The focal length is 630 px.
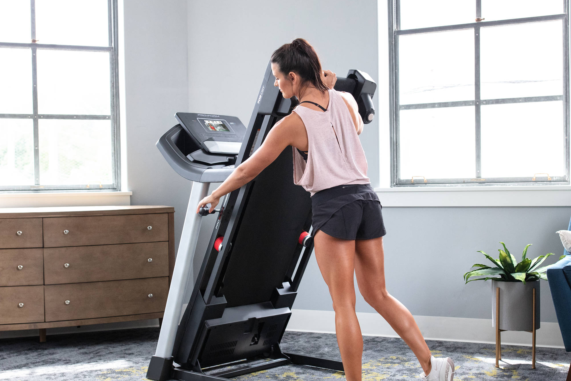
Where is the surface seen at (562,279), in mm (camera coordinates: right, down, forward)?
(1323, 422, 3007)

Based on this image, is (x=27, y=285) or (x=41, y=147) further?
(x=41, y=147)

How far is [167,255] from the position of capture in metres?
4.20

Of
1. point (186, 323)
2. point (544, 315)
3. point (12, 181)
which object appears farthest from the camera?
point (12, 181)

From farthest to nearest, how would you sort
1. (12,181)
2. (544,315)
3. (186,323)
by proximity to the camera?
(12,181) > (544,315) > (186,323)

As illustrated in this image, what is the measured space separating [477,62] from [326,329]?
2.08 m

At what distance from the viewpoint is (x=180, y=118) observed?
3.21m

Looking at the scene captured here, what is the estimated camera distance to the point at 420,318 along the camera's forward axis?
4129 millimetres

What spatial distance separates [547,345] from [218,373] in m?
2.04

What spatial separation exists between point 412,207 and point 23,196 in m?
2.67

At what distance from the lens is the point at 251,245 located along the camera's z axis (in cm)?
304

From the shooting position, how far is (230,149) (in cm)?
323

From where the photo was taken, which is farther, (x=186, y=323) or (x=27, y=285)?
(x=27, y=285)

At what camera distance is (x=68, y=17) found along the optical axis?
4.68 m

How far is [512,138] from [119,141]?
110 inches

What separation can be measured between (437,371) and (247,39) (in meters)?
2.92

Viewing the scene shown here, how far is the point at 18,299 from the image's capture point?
3871 mm

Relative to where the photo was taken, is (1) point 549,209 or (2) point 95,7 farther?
(2) point 95,7

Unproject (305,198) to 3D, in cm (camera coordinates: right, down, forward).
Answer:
(10, 4, 308)

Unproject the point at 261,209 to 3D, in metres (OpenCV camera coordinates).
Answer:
(-0.11, 0.09, 2.97)

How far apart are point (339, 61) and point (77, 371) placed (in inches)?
102

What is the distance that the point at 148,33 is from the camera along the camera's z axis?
185 inches

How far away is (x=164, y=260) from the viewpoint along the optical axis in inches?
165
